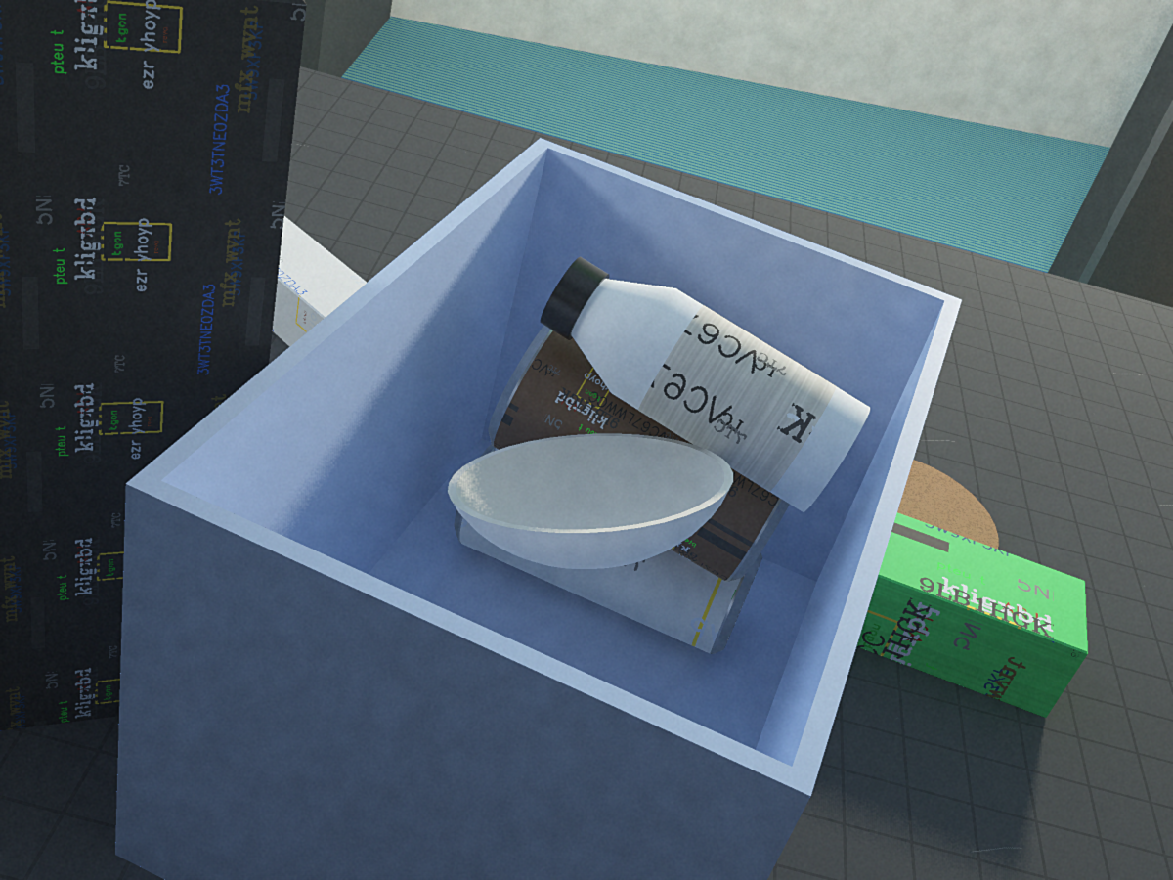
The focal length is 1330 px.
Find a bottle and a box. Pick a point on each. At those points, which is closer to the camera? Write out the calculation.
Bottle: at (709, 380), depth ≈ 48.7 cm
Box: at (977, 616), depth ≈ 60.5 cm
Comparison: 48.7 < 60.5
Closer to the camera: bottle
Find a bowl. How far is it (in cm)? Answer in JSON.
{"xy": [590, 497], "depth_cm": 51.5}
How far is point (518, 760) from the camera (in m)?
0.362
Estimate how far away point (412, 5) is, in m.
3.480
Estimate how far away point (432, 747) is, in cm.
37.3
